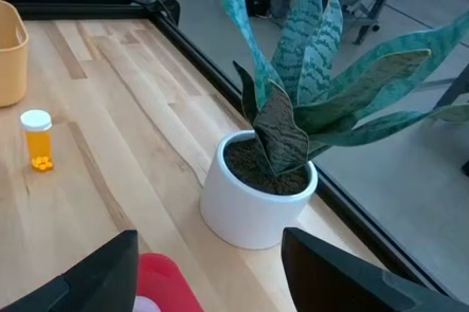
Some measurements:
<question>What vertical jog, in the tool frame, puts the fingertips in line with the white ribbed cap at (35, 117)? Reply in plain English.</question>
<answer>In the gripper frame, the vertical correction needed to align with the white ribbed cap at (35, 117) is 4 mm up.</answer>
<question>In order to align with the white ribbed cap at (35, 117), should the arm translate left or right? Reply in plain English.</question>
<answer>To line up with the white ribbed cap at (35, 117), the gripper must shift left.</answer>
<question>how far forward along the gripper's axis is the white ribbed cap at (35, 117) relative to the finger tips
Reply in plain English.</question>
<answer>The forward distance from the fingertips along the tool axis to the white ribbed cap at (35, 117) is 226 mm.</answer>
